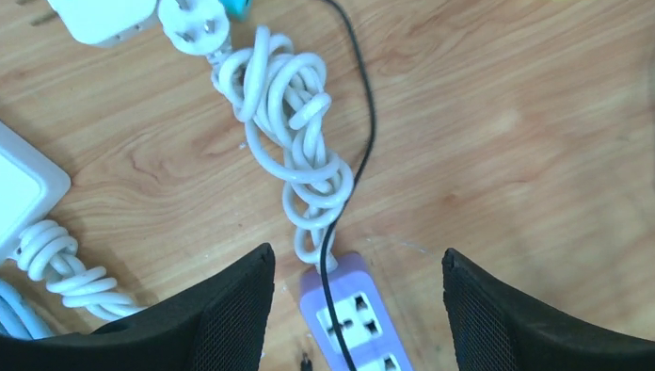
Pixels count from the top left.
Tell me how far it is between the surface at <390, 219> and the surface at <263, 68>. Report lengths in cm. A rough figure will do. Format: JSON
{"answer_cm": 13}
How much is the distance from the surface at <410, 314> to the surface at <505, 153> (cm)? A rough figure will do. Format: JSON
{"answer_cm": 13}
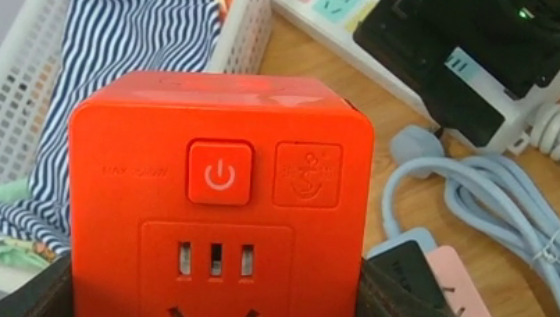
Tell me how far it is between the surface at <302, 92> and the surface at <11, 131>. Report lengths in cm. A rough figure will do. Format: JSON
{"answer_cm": 50}
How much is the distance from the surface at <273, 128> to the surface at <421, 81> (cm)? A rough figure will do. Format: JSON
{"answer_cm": 25}
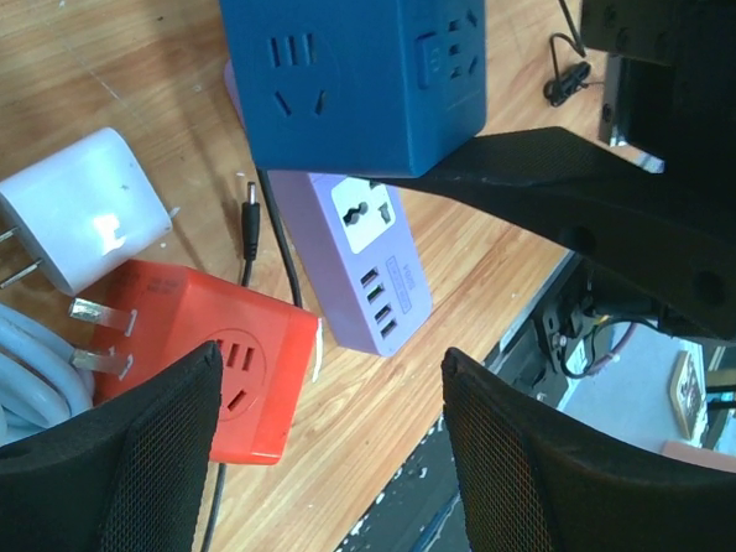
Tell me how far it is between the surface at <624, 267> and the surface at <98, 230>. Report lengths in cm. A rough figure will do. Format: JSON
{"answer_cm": 16}
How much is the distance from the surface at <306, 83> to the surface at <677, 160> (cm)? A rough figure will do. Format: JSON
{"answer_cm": 10}
